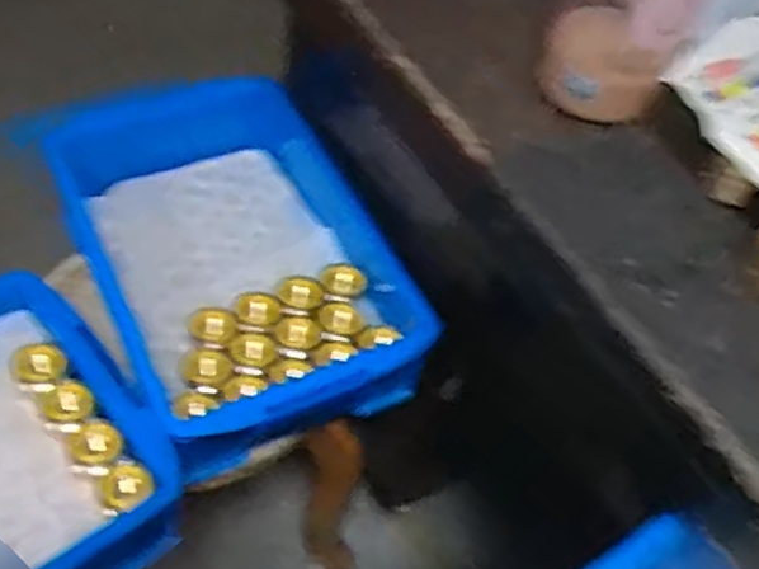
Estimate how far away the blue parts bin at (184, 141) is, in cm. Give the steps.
Edges: (166, 87), (318, 415)
Actual size ≈ 32.7 cm
Apparent size = √((318 − 166)² + (415 − 87)²) = 362 px
Focal length ≈ 850 px
Depth = focal length × actual size ÷ apparent size = 850 × 32.7 ÷ 362 = 76.8 cm
